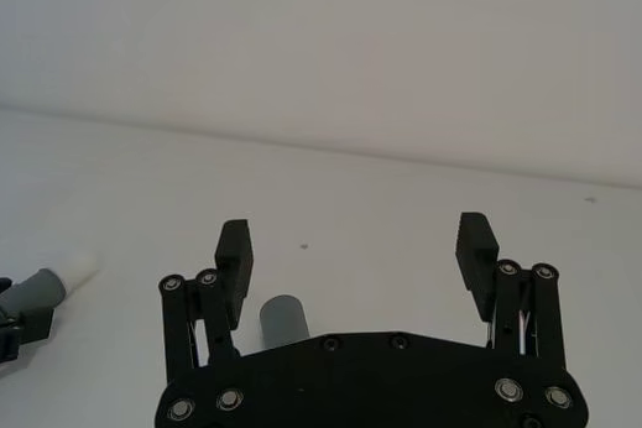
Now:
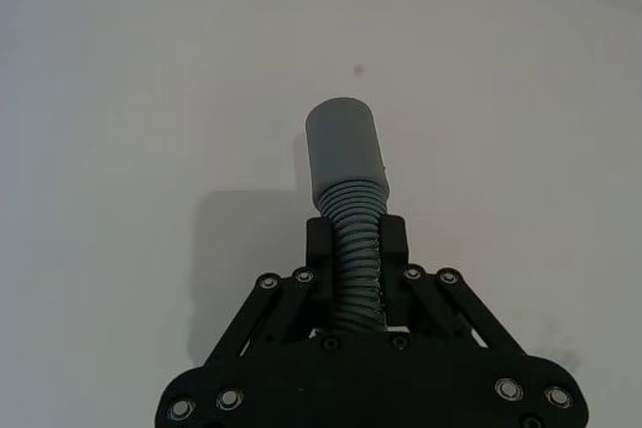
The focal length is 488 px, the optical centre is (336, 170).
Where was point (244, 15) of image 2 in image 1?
[211, 222]
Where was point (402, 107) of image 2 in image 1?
[330, 268]
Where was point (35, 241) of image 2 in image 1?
[79, 401]
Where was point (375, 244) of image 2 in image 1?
hidden
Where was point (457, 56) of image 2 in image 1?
[364, 228]
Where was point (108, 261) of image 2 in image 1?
[136, 404]
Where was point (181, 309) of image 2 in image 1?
hidden
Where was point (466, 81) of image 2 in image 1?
[373, 243]
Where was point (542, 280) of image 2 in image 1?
hidden
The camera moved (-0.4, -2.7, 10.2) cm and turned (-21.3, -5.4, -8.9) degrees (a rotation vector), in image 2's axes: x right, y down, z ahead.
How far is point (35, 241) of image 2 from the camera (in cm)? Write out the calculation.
Same point in image 1: (79, 401)
Lens distortion: small
With the camera's turn undone = (79, 401) rotated by (21.3, 5.4, 8.9) degrees = (138, 167)
Disparity in x = 138 − 35 = 103 px
Pixels from centre = 138 − 336 = -198 px
Depth = (focal length × move right − pixels from centre × move ahead) ÷ disparity = (488 × (-0.4) − (-198) × 10.2) ÷ 103 = (-195.2 − (-2019.6)) ÷ 103 = 1824.4 ÷ 103 = 17.7 cm
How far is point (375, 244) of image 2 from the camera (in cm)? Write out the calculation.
Same point in image 1: hidden, so can't triangulate
Depth by eye ≈ 16.1 cm
